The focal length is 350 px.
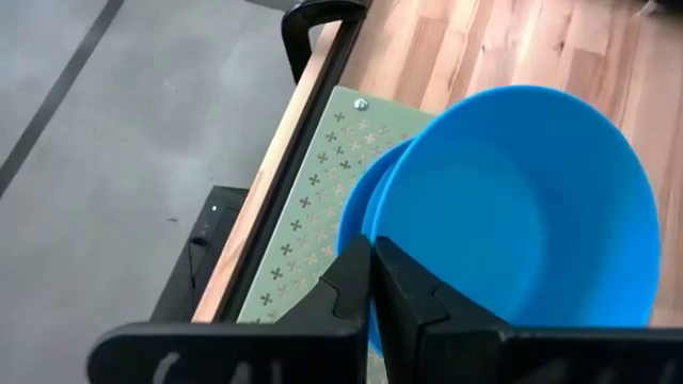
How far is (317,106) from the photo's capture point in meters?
0.379

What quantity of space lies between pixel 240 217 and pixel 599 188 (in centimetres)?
31.1

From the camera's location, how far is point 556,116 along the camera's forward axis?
13.2 centimetres

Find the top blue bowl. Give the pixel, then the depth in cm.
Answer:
(524, 203), 15.3 cm

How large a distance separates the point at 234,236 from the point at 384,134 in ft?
0.673

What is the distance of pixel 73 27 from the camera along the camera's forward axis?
1503 mm

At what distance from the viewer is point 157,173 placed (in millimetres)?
1294

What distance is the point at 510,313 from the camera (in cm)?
15.2

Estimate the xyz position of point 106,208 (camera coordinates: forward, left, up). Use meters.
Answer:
(1.271, 0.881, -0.050)

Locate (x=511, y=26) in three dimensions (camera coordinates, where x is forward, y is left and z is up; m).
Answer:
(0.411, -0.202, 0.203)

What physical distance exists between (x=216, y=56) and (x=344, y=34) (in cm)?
120.4

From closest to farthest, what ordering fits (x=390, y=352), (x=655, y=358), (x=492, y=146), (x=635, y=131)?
1. (x=655, y=358)
2. (x=390, y=352)
3. (x=492, y=146)
4. (x=635, y=131)

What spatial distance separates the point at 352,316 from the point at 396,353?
2.5 centimetres

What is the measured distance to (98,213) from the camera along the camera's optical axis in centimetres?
126.6

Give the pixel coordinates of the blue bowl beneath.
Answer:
[358, 213]

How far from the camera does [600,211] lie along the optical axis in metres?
0.143

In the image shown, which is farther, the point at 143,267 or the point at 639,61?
the point at 143,267

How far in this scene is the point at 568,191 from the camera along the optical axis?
0.486ft

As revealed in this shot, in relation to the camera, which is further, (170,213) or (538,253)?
(170,213)
